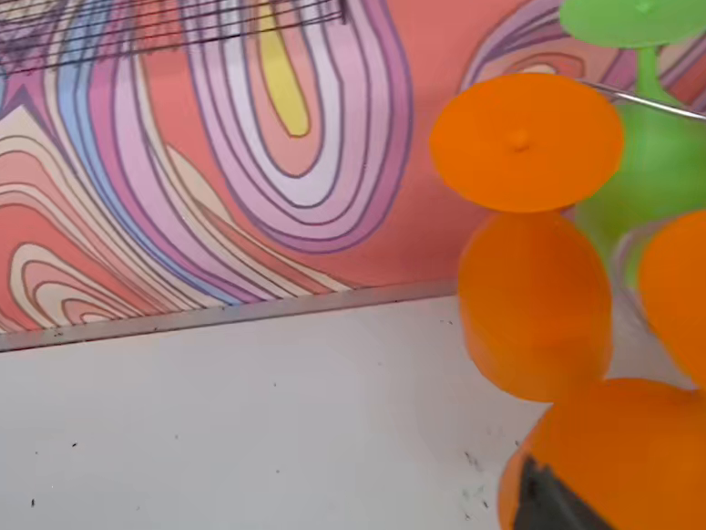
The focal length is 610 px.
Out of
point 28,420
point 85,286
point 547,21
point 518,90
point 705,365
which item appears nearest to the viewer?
point 705,365

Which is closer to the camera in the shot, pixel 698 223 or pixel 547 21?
pixel 698 223

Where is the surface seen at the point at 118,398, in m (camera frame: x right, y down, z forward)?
(-0.232, 0.121, 0.591)

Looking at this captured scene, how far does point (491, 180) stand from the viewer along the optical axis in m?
0.27

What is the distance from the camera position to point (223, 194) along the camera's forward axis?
58.5 cm

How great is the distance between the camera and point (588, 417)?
0.910 ft

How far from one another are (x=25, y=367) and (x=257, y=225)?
0.29 meters

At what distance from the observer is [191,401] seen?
1.920 ft

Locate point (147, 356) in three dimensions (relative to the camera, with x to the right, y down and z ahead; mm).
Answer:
(-215, 87, 620)

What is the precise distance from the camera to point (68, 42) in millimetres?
459

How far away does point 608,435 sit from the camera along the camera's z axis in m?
0.27

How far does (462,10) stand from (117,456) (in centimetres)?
46.6

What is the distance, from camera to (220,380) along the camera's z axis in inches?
23.59

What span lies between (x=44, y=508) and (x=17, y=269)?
0.750 ft

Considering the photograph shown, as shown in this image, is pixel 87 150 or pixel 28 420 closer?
pixel 87 150

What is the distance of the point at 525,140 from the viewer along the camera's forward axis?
283 mm

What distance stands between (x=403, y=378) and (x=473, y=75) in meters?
0.26

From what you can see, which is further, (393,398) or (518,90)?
(393,398)

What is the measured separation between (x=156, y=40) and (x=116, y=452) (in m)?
0.35

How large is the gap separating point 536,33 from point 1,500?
594 millimetres

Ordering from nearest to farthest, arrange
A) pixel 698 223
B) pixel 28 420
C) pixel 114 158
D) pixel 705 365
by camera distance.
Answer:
pixel 705 365, pixel 698 223, pixel 114 158, pixel 28 420

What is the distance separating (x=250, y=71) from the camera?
19.80 inches

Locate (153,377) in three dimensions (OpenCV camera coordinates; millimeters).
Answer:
(-203, 103, 605)
